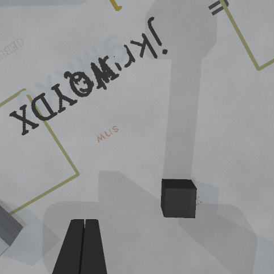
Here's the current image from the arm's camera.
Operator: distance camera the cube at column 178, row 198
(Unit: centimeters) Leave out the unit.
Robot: 17.7
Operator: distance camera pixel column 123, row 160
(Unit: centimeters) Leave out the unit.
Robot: 18.9
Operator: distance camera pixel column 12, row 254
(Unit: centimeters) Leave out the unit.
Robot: 19.7
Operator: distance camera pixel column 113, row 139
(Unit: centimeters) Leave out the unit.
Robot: 18.7
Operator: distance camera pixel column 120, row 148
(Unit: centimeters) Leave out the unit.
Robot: 18.8
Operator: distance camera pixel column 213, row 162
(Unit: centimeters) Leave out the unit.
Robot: 19.1
